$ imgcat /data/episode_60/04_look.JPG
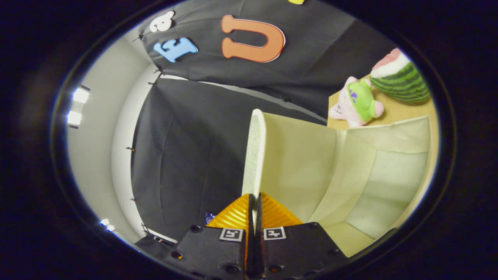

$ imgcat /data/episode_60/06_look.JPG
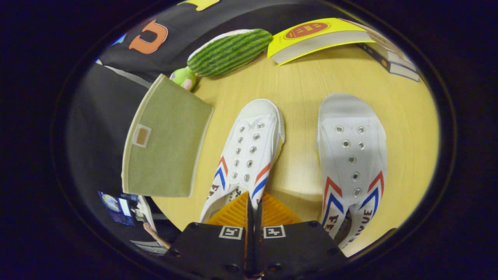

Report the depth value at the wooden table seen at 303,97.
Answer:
0.177 m
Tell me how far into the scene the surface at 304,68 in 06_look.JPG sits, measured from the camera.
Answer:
0.199 m
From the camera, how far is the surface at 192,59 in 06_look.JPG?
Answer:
0.261 m
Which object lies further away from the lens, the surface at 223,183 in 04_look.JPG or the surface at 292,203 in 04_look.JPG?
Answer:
the surface at 223,183 in 04_look.JPG
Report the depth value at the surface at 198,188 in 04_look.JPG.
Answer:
0.770 m
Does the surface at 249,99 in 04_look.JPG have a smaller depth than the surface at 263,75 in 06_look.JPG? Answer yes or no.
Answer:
no
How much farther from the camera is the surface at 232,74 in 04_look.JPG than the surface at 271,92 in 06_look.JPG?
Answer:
0.450 m
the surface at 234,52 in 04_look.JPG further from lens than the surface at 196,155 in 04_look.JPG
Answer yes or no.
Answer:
no
